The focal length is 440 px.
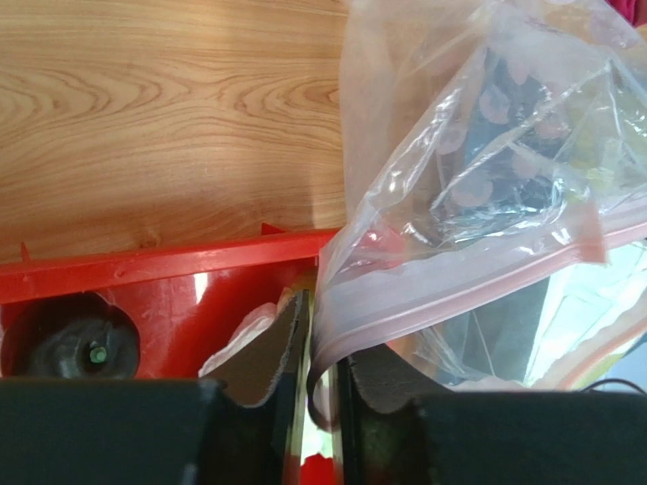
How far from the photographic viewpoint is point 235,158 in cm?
29.9

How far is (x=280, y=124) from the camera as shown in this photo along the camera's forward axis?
314 millimetres

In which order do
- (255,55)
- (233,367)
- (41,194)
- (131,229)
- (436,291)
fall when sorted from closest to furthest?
(233,367), (436,291), (41,194), (131,229), (255,55)

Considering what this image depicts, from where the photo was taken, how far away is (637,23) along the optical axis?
1.791 ft

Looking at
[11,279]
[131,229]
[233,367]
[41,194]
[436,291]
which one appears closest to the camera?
[233,367]

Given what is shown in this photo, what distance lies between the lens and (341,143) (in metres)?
0.349

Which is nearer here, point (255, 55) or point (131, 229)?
point (131, 229)

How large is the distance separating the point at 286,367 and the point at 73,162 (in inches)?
8.60

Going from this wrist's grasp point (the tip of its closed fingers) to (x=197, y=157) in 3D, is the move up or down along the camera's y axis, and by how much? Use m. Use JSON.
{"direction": "up", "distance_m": 0.076}

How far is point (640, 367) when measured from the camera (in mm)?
795

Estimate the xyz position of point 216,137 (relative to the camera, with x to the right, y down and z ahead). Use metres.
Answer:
(-0.071, -0.069, 0.288)

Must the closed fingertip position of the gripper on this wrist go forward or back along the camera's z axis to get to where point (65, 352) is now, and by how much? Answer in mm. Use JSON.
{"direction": "forward", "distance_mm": 53}

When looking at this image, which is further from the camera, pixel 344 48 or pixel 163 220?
pixel 344 48

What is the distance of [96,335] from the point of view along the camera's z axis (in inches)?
8.40

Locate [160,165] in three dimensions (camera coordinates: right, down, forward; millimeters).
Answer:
(-101, -48, 270)

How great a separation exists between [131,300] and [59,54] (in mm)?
145

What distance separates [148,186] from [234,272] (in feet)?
0.279

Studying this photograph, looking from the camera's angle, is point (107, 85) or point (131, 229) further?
point (131, 229)

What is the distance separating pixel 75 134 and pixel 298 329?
8.03 inches

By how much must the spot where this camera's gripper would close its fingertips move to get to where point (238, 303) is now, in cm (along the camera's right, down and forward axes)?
(-6.1, 2.5, 17.5)

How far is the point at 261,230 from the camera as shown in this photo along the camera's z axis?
32.5 centimetres

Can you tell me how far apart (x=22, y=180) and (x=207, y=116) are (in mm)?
111

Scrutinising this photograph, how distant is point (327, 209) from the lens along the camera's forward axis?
0.358 meters

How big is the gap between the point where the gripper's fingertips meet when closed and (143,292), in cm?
17.3

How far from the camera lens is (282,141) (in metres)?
0.318

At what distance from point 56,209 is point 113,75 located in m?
0.082

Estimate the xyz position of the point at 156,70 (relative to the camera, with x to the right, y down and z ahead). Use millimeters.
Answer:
(-99, -101, 256)
